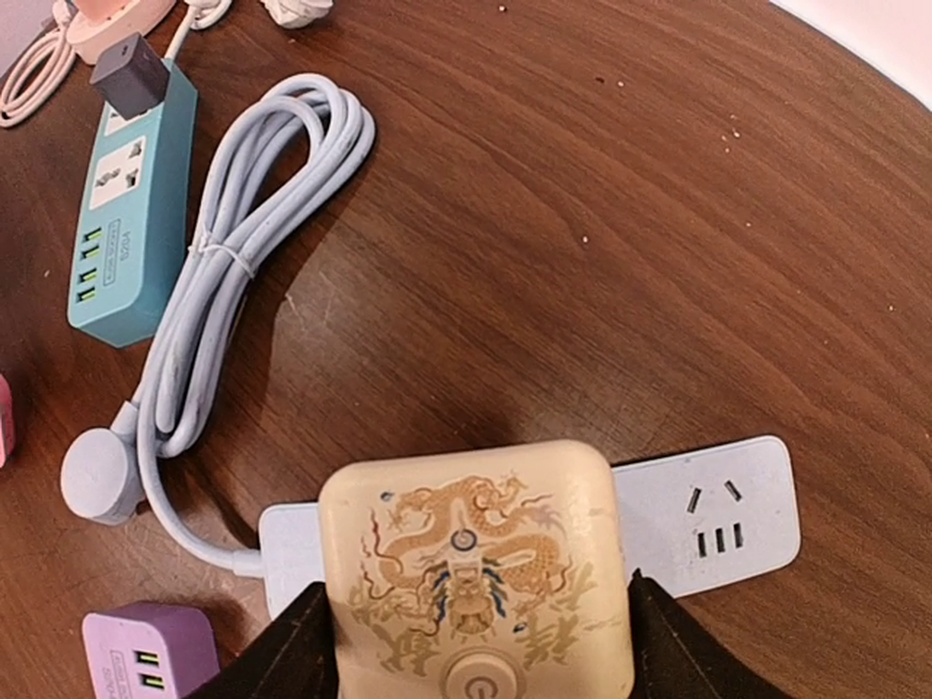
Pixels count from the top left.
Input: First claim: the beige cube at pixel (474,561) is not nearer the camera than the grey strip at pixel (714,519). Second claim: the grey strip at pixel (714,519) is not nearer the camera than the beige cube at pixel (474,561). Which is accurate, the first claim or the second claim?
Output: The second claim
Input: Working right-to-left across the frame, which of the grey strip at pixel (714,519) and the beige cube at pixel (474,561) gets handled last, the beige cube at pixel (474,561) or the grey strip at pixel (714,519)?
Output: The beige cube
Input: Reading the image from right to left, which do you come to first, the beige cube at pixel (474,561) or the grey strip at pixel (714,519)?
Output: The grey strip
